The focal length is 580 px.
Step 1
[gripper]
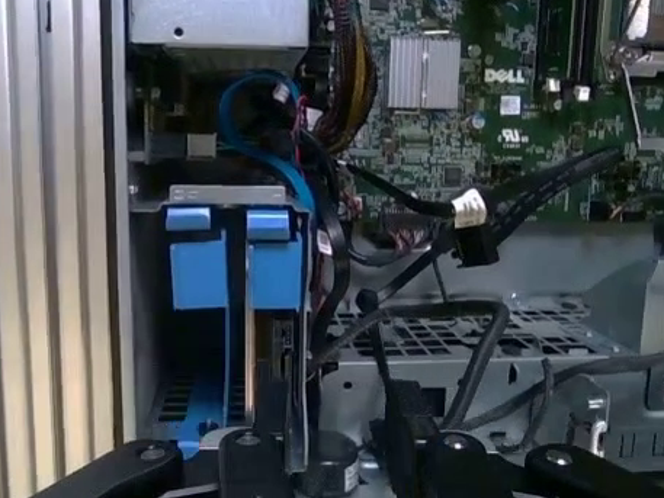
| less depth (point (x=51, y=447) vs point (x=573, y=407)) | Point (x=573, y=407) |
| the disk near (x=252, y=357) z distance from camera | 0.235 m |
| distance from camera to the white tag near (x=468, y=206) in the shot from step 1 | 0.248 m |
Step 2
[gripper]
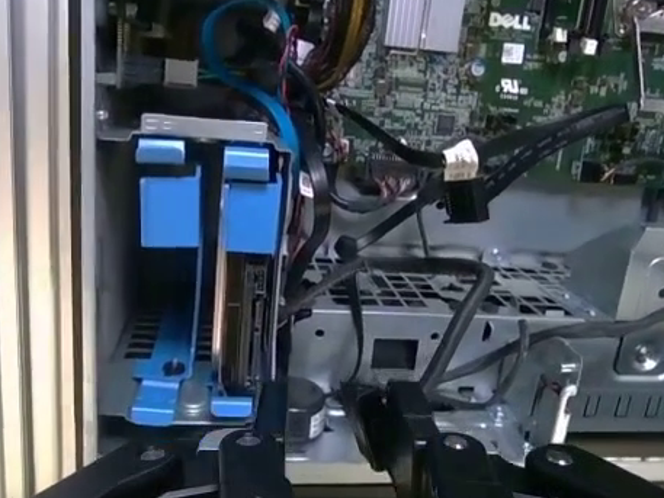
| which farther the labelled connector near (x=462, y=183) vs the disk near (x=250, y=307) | The disk |
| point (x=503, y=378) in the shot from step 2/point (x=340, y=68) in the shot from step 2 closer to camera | Point (x=340, y=68) in the shot from step 2 |
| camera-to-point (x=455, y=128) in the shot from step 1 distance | 0.363 m |
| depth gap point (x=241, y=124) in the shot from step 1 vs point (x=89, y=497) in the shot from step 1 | 0.197 m |
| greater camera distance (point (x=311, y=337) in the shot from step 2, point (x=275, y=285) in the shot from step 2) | Point (x=311, y=337) in the shot from step 2 |
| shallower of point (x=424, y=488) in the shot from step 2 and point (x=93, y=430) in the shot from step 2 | Point (x=424, y=488) in the shot from step 2 |
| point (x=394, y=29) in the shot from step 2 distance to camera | 0.322 m |
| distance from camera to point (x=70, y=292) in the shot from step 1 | 0.367 m |
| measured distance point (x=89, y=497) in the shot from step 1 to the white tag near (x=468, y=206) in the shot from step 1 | 0.194 m |
